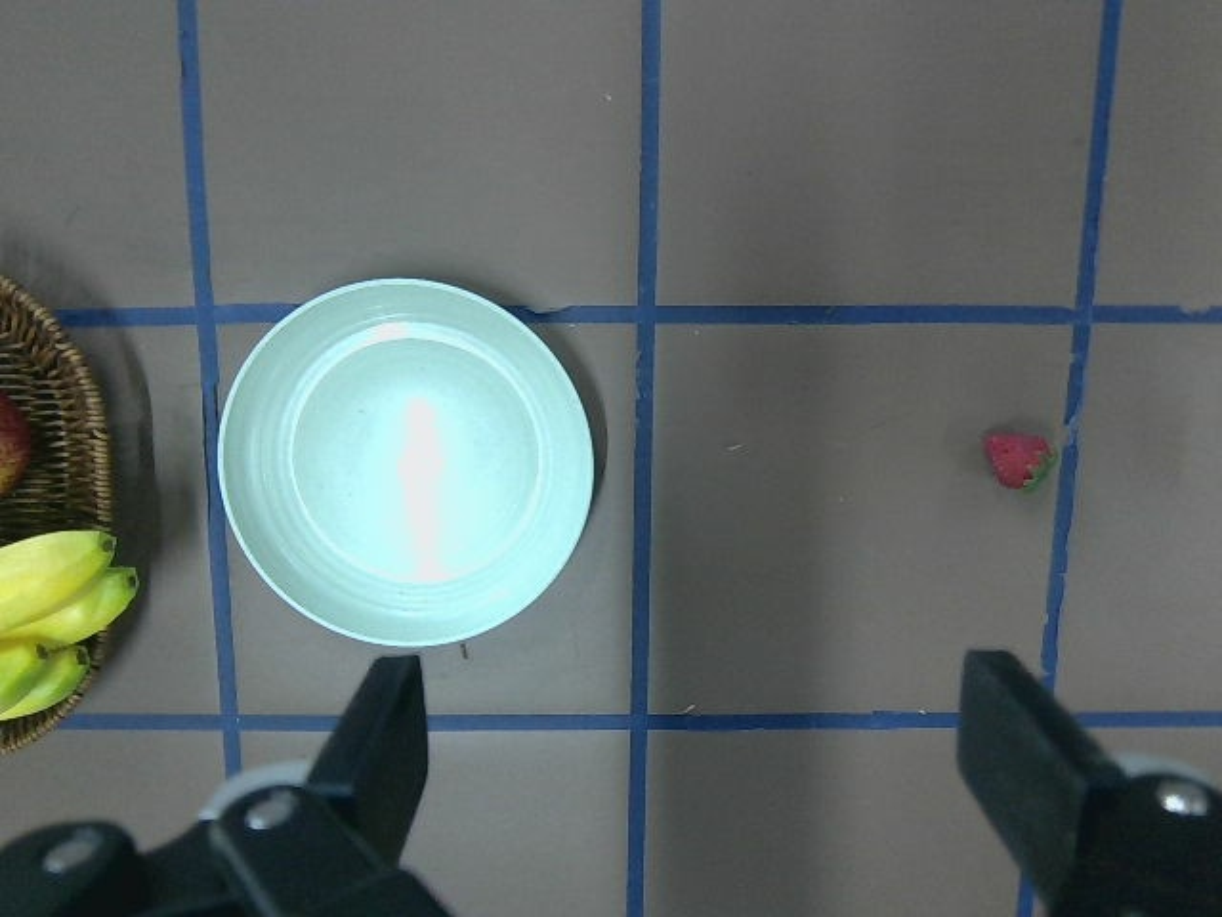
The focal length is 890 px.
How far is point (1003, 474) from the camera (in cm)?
48.2
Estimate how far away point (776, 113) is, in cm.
46.6
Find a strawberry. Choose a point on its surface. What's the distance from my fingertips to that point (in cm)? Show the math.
Where the fingertips would meet: at (690, 672), depth ≈ 15.9 cm
Strawberry: at (1020, 457), depth ≈ 47.5 cm
Forward = object depth - fingertip depth = 47.5 - 15.9 = 31.6 cm
Right of the fingertips ≈ 19.9 cm
Down from the fingertips ≈ -3.7 cm
Distance = √(forward² + right² + down²) = √(31.6² + 19.9² + (-3.7)²) = 37.5 cm
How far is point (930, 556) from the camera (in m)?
0.508
